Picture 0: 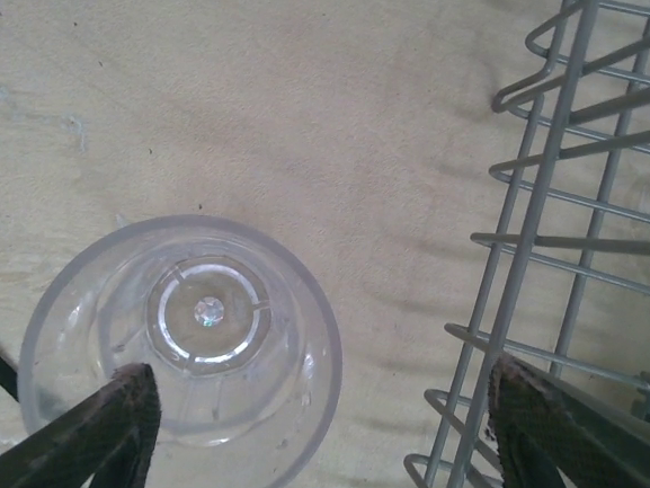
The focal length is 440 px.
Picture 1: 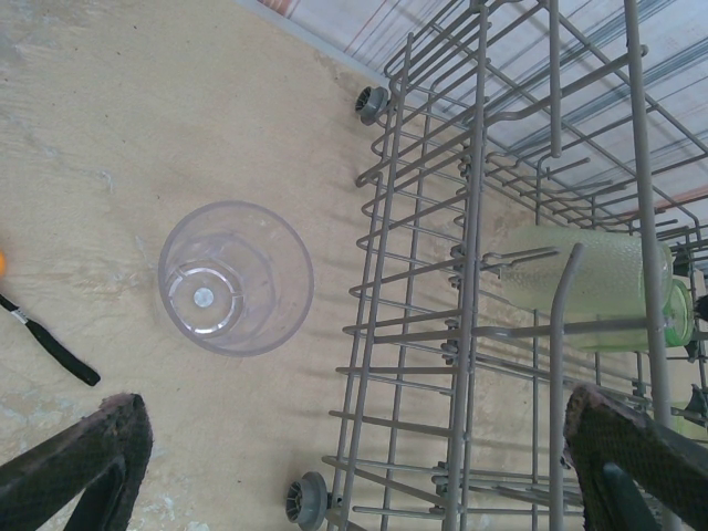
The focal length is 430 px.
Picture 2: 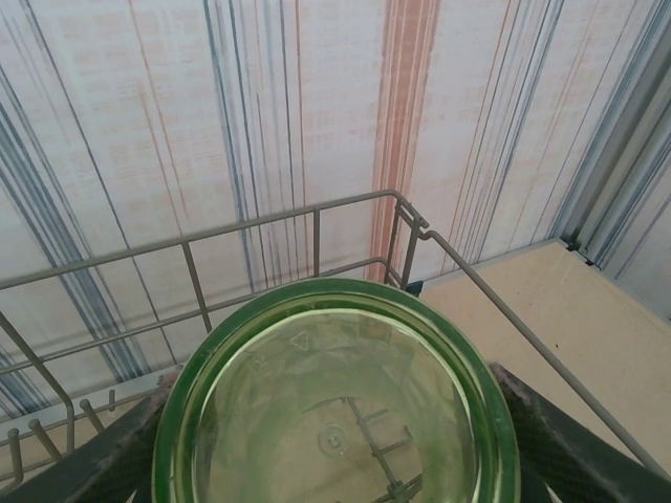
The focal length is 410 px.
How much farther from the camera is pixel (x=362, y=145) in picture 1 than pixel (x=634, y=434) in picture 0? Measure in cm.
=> 34.9 centimeters.
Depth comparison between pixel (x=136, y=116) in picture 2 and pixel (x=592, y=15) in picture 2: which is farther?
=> Pixel (x=592, y=15) in picture 2.
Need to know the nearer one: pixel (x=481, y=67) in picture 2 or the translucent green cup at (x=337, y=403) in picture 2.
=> The translucent green cup at (x=337, y=403) in picture 2.
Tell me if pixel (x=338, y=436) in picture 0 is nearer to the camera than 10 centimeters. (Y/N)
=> N.
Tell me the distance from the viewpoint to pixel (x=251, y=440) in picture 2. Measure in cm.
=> 7.9 centimeters.
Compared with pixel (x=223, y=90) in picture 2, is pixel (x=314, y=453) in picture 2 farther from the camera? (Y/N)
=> N.
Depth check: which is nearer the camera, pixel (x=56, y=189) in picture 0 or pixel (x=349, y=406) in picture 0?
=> Pixel (x=56, y=189) in picture 0.
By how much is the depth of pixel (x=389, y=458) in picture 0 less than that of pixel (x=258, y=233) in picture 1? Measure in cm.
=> 5.3 centimeters.
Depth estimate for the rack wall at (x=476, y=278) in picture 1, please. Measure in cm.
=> 21.7 centimeters.
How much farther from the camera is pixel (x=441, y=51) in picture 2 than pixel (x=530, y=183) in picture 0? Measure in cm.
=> 8.4 centimeters.
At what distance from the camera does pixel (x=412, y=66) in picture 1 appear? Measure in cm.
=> 43.6 centimeters.
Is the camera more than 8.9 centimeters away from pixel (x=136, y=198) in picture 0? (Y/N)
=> Y.
